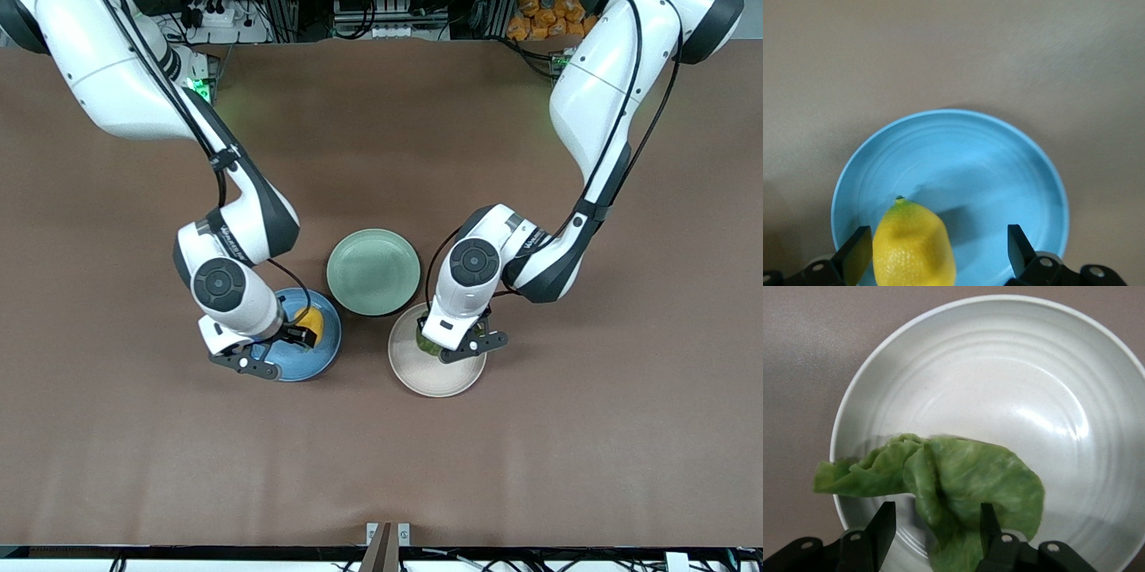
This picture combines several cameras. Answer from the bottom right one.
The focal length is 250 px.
The lettuce at (957, 482) — depth?
Answer:
0.149m.
Where along the depth axis is the surface at (860, 504), counting from the camera?
Answer:
0.158m.
Along the viewing direction, how far away is the surface at (1138, 339)?
Answer:
0.159m.
How much distance separates the camera from the surface at (992, 494)?
Answer:
0.152m.
How much distance separates the camera from the surface at (1112, 410)?
Answer:
0.152m.
